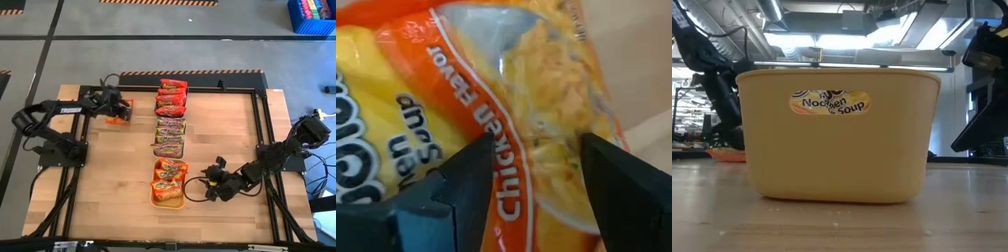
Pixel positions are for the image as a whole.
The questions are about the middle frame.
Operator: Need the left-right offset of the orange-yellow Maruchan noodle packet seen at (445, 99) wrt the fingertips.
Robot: left: 3.3 cm
